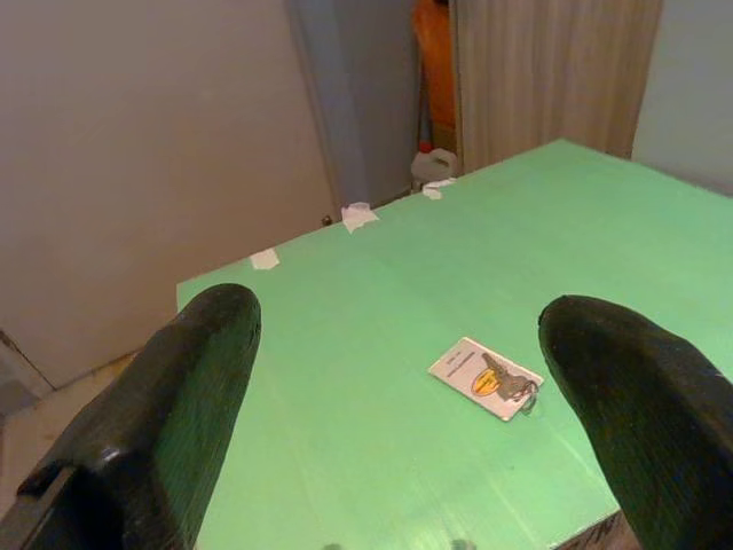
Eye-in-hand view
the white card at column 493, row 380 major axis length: 3.0 in.
